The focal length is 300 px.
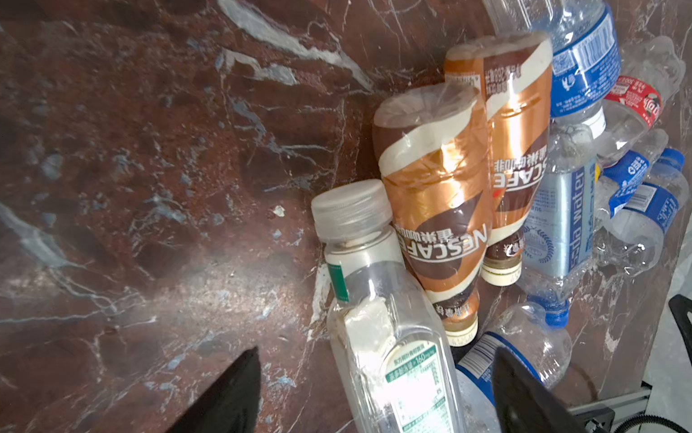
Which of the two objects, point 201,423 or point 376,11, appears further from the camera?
point 376,11

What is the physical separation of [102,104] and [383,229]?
128 millimetres

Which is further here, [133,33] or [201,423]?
[133,33]

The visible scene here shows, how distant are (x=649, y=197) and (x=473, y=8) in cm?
28.1

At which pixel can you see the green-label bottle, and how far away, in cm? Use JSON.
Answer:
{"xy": [412, 383], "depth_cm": 15.3}

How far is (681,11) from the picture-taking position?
1.135 feet

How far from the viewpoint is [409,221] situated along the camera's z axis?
0.512 ft

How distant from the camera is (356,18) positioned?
16.2cm

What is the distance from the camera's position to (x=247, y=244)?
0.538 feet

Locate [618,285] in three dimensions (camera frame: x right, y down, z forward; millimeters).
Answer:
(395, 93, 409)

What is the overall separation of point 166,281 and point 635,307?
646 millimetres

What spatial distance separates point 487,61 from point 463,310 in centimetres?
14.2

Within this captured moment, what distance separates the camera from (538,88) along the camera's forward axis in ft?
0.489

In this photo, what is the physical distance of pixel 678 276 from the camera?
0.550 metres

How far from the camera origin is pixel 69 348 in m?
0.142

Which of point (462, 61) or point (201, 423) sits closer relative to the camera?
point (201, 423)

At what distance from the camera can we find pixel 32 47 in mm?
115

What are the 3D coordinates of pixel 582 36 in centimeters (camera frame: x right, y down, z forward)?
(14.4, -10.2, 16.4)
